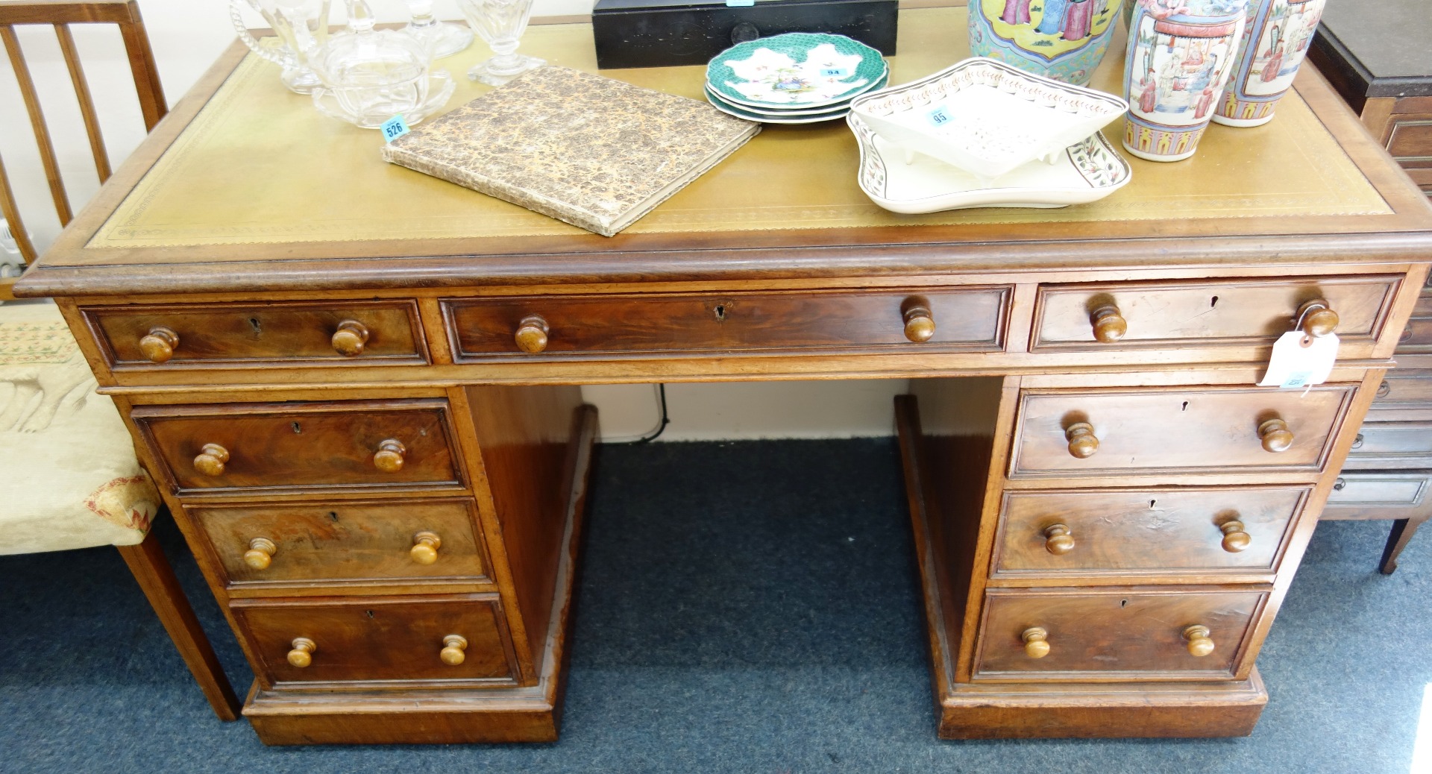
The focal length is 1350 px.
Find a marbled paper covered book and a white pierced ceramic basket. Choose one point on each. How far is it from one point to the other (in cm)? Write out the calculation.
Marbled paper covered book: pixel (574, 146), depth ≈ 145.2 cm
White pierced ceramic basket: pixel (985, 115), depth ≈ 145.4 cm
Difference in the image plane ≈ 44.5 cm
Depth difference = 145.4 − 145.2 = 0.2 cm
Distance = √(difference in the image plane² + depth difference²) = √(44.5² + 0.2²) = 44.5 cm
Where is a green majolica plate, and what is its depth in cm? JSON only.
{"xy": [795, 70], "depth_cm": 155.1}
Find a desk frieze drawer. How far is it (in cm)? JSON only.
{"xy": [731, 325], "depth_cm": 136.7}
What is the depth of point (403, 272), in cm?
131.6
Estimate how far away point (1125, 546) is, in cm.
155.5
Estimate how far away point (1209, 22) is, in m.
1.328
